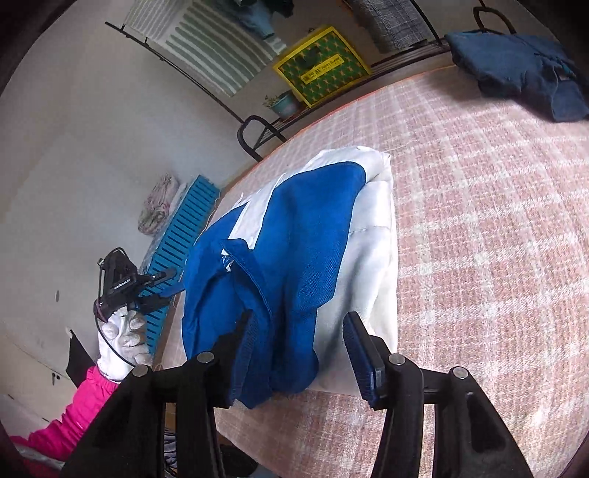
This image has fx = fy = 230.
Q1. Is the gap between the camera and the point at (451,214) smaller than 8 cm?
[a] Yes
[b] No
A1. b

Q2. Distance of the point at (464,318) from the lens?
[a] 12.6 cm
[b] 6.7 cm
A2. a

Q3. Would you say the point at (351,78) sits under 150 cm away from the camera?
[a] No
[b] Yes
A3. b

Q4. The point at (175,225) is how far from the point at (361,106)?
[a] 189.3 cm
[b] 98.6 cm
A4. a

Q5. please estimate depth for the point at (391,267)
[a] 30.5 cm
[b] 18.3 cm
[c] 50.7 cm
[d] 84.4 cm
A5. b

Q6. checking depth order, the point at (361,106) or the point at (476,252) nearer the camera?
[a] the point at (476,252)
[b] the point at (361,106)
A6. a

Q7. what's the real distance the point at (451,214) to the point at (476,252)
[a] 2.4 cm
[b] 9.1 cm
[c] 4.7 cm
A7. c

